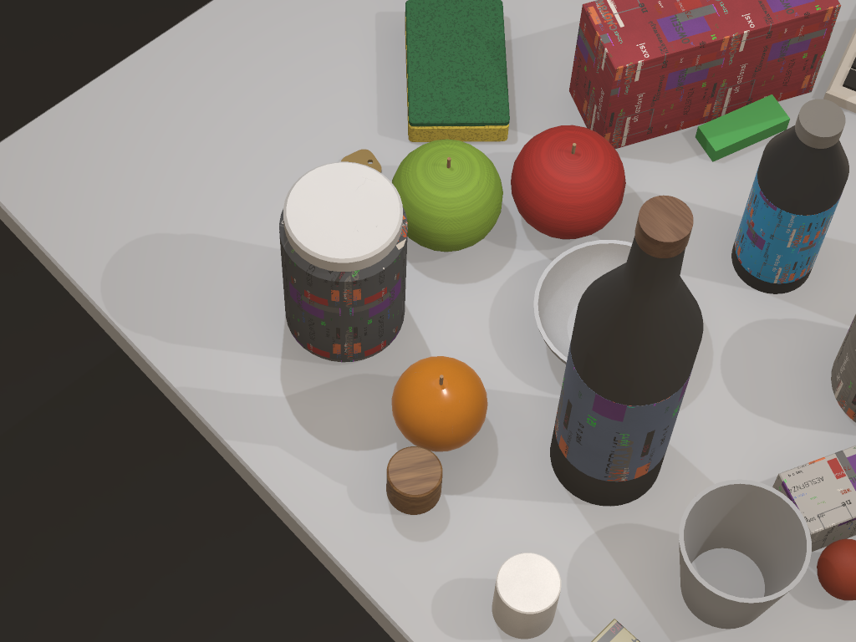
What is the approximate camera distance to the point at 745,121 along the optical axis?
4.683ft

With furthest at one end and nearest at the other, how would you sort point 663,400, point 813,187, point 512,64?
1. point 512,64
2. point 813,187
3. point 663,400

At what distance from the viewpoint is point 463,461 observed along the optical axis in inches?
51.24

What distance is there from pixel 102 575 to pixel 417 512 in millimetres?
855

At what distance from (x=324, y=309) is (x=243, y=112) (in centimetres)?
23.4

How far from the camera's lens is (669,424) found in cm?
120.6

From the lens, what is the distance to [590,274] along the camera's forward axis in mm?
1360

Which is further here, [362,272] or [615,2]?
[615,2]

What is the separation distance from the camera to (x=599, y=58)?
4.463 ft

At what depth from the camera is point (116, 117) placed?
1430mm

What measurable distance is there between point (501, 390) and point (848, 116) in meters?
0.36

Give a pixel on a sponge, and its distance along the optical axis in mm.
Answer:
(456, 70), 1427 mm

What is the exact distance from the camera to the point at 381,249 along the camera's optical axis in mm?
1224

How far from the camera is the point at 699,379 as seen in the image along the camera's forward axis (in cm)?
133.7

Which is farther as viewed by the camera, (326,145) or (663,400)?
(326,145)

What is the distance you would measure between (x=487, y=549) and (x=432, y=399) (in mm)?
106

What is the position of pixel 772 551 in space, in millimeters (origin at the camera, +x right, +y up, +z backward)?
(223, -149, -1242)

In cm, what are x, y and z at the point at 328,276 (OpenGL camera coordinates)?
(-6.4, 2.9, -123.2)

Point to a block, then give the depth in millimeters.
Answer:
[742,128], 1424 millimeters
